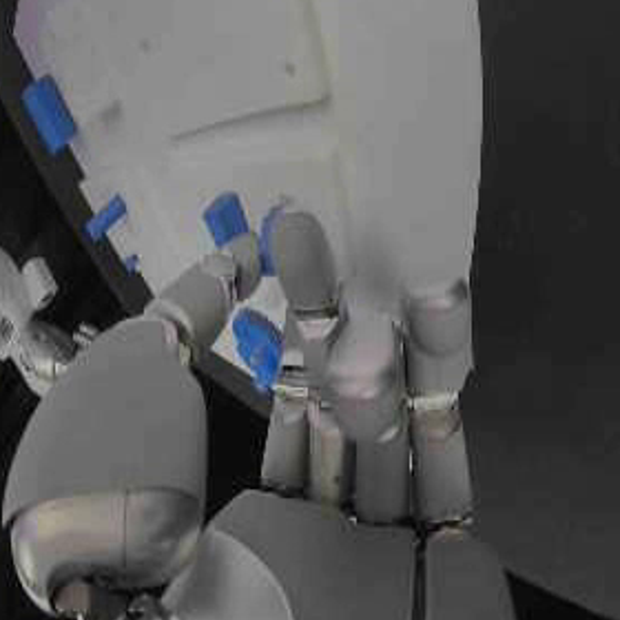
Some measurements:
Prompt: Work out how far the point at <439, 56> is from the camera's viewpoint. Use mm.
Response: Around 75mm.

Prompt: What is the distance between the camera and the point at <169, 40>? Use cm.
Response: It's roughly 10.3cm from the lens.

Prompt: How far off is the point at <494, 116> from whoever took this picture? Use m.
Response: That's 0.081m.

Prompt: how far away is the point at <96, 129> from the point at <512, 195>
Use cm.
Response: ~28.3cm

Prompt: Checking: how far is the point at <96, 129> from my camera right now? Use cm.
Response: It's about 19.4cm away.

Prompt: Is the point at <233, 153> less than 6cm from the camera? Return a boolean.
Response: False

